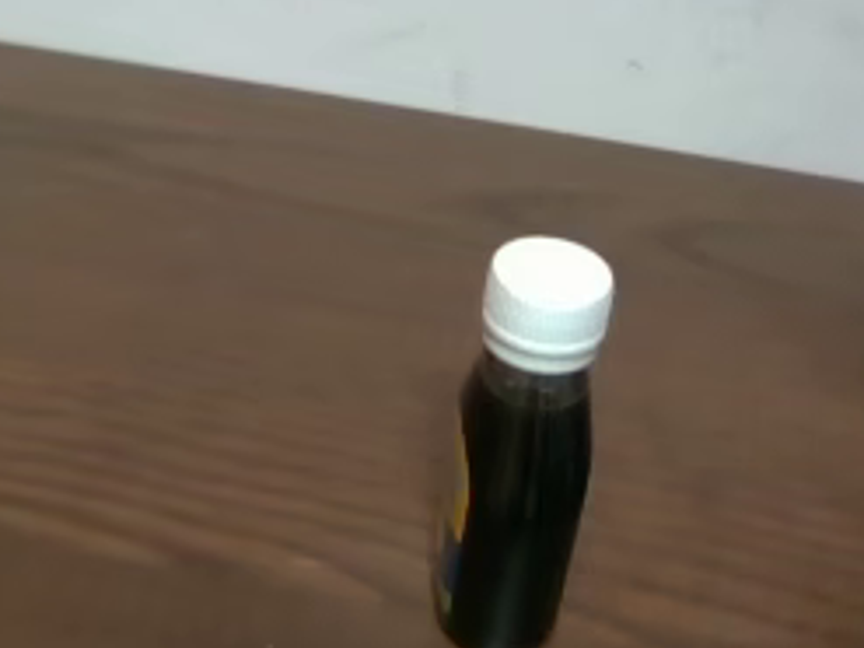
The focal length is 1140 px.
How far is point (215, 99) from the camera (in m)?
0.602
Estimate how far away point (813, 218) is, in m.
0.571
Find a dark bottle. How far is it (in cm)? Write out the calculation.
Position in the image: (547, 292)
Edge pixels: (460, 438), (588, 459)
Size in pixels = sqrt((588 - 460)**2 + (459 - 438)**2) = 130 px
Actual size ~ 3.2 cm
Depth = focal length * actual size / size in pixels = 1140 * 3.2 / 130 = 28.1 cm
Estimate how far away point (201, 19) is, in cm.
60.9
